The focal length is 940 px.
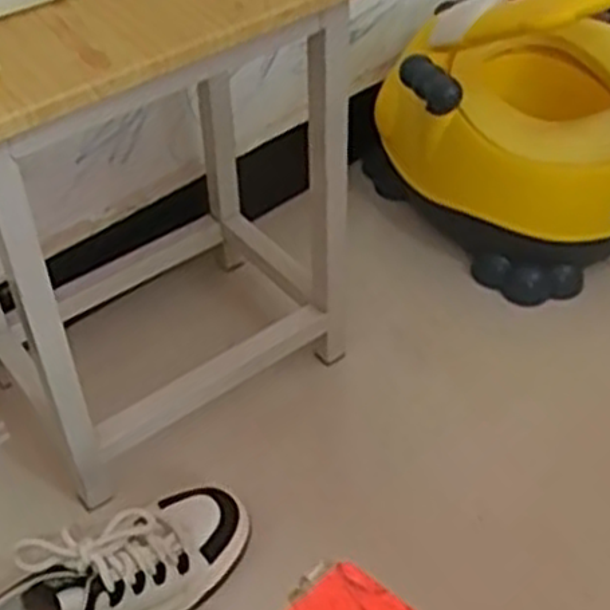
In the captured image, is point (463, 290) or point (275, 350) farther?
point (463, 290)

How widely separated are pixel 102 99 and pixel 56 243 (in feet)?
1.324

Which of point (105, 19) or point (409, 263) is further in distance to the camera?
point (409, 263)

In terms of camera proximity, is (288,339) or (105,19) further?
(288,339)

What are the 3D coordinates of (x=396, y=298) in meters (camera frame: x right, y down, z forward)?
(0.108, -0.008, 1.119)

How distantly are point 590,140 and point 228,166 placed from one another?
0.388 metres

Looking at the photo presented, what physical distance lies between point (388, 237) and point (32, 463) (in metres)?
0.493

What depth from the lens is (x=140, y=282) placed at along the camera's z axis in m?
1.030

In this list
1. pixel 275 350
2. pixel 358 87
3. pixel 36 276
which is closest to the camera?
pixel 36 276

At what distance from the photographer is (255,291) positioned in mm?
1120

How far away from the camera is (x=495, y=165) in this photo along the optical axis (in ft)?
3.386

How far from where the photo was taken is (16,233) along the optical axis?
2.148 feet

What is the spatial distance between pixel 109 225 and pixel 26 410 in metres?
0.217

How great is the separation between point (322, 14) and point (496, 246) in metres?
0.463

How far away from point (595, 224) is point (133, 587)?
603mm

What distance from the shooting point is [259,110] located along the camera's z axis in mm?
1057

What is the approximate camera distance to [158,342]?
43.57 inches

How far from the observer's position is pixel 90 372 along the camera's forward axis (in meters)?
1.080

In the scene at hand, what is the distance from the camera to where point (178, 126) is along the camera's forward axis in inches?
39.28

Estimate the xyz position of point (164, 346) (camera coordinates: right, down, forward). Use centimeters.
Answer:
(-16.7, 4.9, 111.2)

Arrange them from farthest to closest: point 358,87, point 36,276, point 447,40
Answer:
1. point 358,87
2. point 447,40
3. point 36,276

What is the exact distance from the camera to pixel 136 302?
1.064 m

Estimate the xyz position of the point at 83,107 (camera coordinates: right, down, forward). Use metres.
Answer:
(-0.146, -0.130, 0.608)
